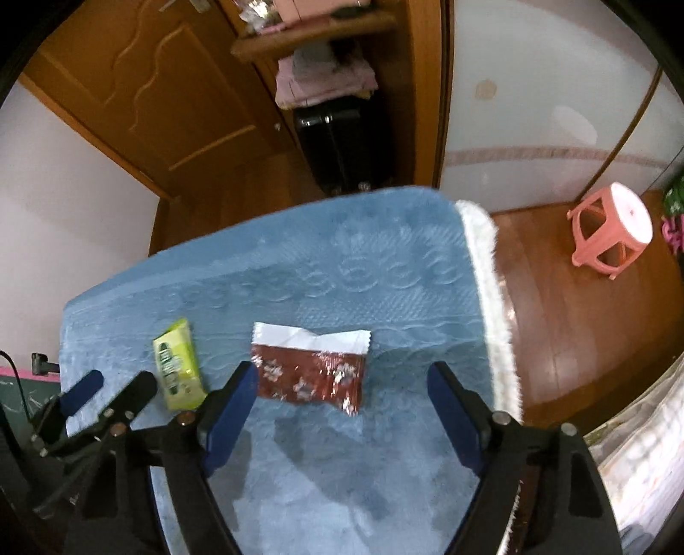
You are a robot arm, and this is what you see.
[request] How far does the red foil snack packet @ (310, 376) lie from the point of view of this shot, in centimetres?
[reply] Depth: 15.9 centimetres.
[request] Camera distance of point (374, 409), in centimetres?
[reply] It's roughly 15.2 centimetres from the lens.
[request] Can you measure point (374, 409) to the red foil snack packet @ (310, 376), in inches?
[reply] Roughly 1.8 inches.
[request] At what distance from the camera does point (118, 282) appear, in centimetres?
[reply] The depth is 24.3 centimetres.
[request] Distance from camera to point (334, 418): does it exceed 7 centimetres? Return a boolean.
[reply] true
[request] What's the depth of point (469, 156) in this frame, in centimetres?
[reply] The camera is 53.8 centimetres from point (469, 156).
